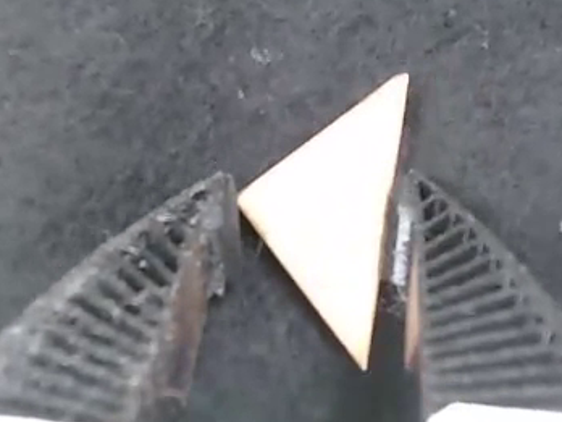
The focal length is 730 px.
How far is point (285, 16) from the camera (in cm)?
12.3
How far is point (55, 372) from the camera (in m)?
0.085
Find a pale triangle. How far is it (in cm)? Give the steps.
Location: (335, 211)
Endpoints: (237, 200), (386, 221)
Size in pixels = sqrt((386 - 237)^2 + (221 - 200)^2) = 150 px
True size ≈ 2.5 cm
Distance from the camera = focal length * true size / size in pixels = 730 * 2.5 / 150 = 12.2 cm
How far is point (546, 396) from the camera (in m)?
0.083
